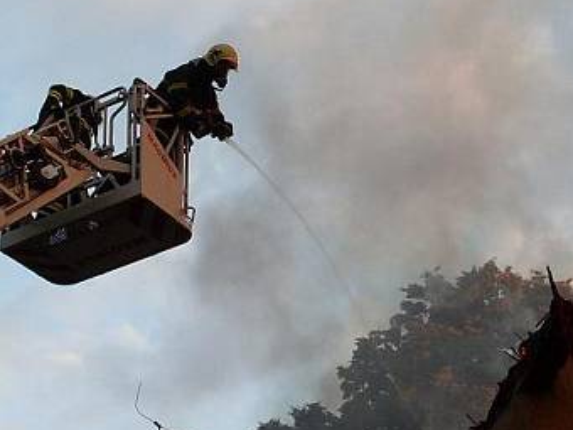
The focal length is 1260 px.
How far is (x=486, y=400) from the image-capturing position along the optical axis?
31527 mm

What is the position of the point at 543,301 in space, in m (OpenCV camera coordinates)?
(7.53, 2.54, 37.51)

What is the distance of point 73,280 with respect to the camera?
11663 mm

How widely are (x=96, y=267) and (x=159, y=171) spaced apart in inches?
42.3

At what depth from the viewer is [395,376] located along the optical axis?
34242mm

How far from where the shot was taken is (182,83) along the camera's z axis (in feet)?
40.2

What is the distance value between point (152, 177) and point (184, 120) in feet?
3.34

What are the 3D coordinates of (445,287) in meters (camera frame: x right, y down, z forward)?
(4.83, 2.22, 38.72)

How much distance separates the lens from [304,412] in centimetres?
3340

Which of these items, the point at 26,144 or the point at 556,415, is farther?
the point at 26,144

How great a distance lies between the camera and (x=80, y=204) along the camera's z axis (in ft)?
36.4

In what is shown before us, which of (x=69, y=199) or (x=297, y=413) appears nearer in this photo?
(x=69, y=199)

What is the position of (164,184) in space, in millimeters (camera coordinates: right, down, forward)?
(-1110, -275, 11442)

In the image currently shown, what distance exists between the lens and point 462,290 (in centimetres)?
3818

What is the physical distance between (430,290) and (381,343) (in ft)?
12.1

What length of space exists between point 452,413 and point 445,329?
125 inches

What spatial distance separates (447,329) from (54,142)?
24.9 m

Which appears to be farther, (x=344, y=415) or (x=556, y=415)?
(x=344, y=415)

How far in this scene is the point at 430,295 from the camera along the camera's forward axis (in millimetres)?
38270

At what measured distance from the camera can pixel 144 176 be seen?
11155 mm

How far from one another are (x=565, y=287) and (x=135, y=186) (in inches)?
1166

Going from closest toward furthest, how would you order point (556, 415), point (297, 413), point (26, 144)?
point (556, 415) < point (26, 144) < point (297, 413)

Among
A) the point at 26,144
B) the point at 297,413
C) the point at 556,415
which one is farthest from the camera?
the point at 297,413
